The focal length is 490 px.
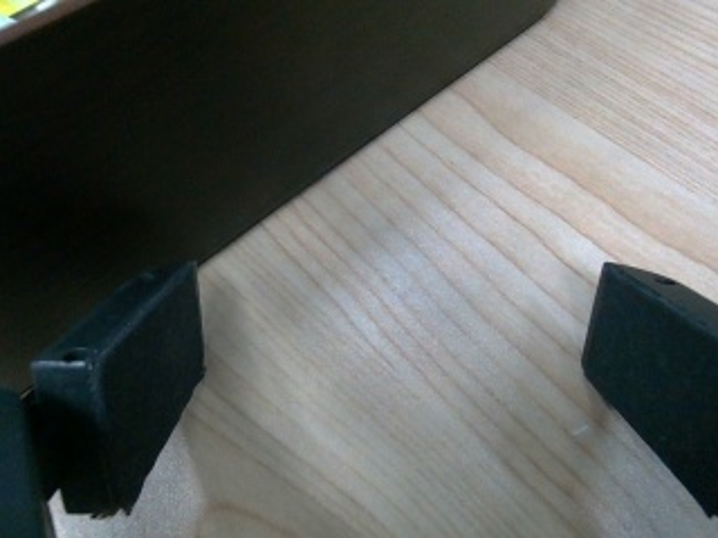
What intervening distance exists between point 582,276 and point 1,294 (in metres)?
0.113

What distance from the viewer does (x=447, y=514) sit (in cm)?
8.8

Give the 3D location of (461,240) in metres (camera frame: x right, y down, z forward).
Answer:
(0.024, -0.007, 0.115)

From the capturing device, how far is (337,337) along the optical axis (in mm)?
103

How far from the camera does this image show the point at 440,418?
0.315ft

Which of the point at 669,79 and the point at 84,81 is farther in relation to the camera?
the point at 669,79

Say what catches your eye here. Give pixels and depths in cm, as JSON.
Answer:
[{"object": "box", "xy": [149, 144], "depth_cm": 7.5}]

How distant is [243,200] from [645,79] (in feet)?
0.395

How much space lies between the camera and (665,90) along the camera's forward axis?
0.140 meters

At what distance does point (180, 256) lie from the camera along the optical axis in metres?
0.101

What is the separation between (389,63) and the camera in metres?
0.108

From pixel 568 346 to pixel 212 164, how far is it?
3.18 inches

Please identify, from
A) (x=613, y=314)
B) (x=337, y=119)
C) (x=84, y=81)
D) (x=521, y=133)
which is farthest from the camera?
(x=521, y=133)

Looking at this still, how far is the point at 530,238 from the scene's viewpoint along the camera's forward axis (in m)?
0.116

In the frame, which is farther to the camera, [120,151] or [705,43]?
[705,43]

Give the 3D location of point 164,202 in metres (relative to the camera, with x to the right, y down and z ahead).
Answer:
(-0.035, -0.012, 0.086)

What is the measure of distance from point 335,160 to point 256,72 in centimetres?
4.0

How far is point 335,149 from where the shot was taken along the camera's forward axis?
0.116m
